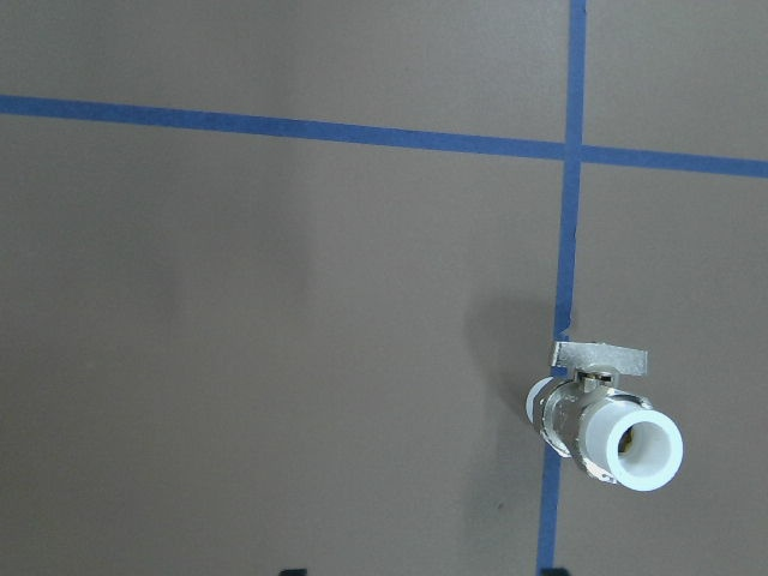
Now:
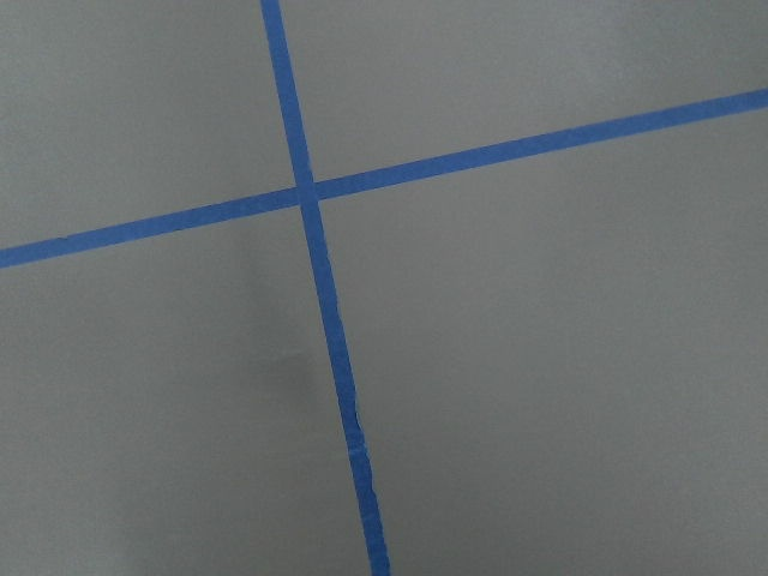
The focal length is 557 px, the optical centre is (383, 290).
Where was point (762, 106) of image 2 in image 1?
[319, 138]
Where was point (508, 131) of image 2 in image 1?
[71, 90]
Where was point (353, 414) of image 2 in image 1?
out of view
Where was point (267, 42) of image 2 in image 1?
out of view
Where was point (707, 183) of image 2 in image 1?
[244, 194]
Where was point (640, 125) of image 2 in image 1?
[199, 122]
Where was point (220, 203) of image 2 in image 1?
out of view
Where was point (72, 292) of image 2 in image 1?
out of view
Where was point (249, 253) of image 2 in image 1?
out of view
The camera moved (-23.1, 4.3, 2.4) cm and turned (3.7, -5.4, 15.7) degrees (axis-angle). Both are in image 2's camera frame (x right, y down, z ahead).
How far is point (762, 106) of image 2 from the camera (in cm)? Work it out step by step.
Match in image 1: (319, 138)
Lens distortion: small
Without the rotation = (319, 138) rotated by (-3.7, 5.4, -15.7) degrees = (339, 192)
Disparity in x = 339 - 762 = -423 px
Pixels from centre = 339 - 383 = -44 px
Depth = (focal length × move right - pixels from centre × move ahead) / disparity = (557 × (-23.1) - (-44) × 2.4) / (-423) = (-12866.7 - (-105.6)) / (-423) = -12761.1 / (-423) = 30.2 cm
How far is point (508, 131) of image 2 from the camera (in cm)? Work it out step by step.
Match in image 1: (71, 90)
Lens distortion: small
Without the rotation = (71, 90) rotated by (-3.7, 5.4, -15.7) degrees = (106, 216)
Disparity in x = 106 - 508 = -402 px
Pixels from centre = 106 - 383 = -277 px
Depth = (focal length × move right - pixels from centre × move ahead) / disparity = (557 × (-23.1) - (-277) × 2.4) / (-402) = (-12866.7 - (-664.8)) / (-402) = -12201.9 / (-402) = 30.4 cm
